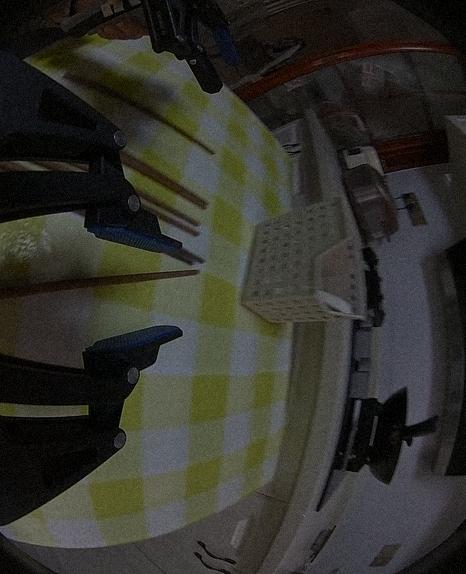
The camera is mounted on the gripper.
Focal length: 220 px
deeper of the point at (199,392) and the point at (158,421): The point at (199,392)
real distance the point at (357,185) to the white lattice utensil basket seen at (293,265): 756 mm
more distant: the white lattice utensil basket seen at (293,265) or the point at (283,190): The point at (283,190)
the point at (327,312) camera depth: 247 mm
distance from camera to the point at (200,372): 227 mm
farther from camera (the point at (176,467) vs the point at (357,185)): The point at (357,185)
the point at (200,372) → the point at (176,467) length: 118 mm
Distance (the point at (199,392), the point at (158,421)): 58 mm
